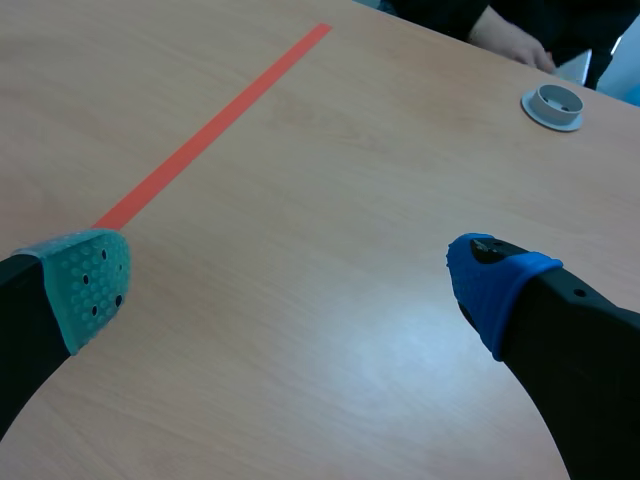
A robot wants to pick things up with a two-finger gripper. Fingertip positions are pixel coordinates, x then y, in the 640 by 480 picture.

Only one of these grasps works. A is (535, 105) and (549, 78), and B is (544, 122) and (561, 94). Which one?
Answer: B

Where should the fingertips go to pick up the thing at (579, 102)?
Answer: [[523, 92], [582, 123]]

